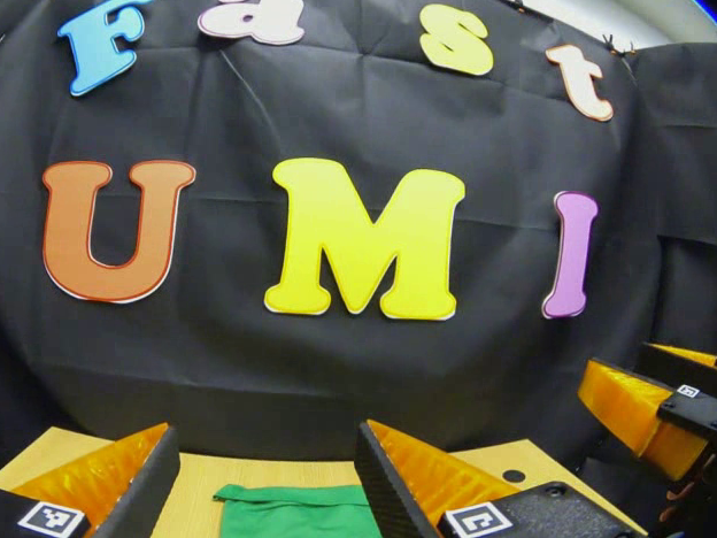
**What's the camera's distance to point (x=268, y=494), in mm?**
In camera coordinates, point (x=268, y=494) has a depth of 488mm.

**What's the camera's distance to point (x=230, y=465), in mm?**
In camera coordinates, point (x=230, y=465) has a depth of 566mm.

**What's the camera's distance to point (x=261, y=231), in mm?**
In camera coordinates, point (x=261, y=231) has a depth of 614mm.

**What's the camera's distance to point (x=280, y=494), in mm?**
In camera coordinates, point (x=280, y=494) has a depth of 495mm.

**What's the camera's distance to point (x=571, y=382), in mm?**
In camera coordinates, point (x=571, y=382) has a depth of 759mm.

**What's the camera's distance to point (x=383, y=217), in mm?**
In camera coordinates, point (x=383, y=217) has a depth of 650mm.

